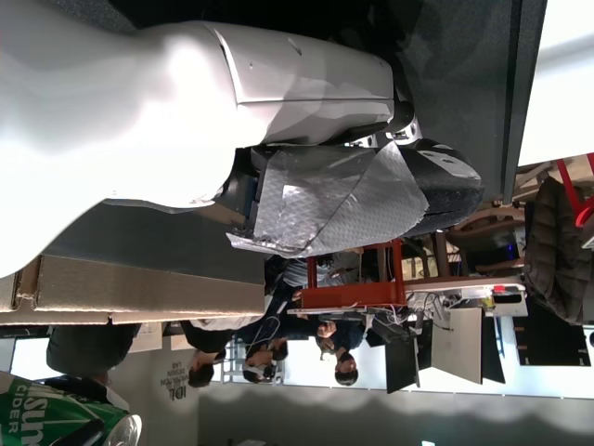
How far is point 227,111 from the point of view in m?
0.119

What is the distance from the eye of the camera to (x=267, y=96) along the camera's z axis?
12.7 centimetres

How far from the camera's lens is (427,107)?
0.279 meters

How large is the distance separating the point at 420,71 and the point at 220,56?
171 millimetres

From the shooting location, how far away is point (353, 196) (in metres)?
0.133

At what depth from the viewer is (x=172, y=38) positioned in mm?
110

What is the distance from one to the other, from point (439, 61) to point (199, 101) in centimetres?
17.9

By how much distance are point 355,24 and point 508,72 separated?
10.4 centimetres

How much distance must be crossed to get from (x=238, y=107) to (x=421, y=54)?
0.512ft

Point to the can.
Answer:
[56, 419]

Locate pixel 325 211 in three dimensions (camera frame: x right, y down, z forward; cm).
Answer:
(1.0, -0.3, 13.2)

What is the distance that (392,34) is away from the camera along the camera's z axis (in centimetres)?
21.4

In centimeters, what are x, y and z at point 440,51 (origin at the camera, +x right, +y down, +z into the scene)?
(8.7, -10.2, 22.1)

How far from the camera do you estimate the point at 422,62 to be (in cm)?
23.3

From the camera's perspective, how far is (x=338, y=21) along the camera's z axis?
0.684 feet
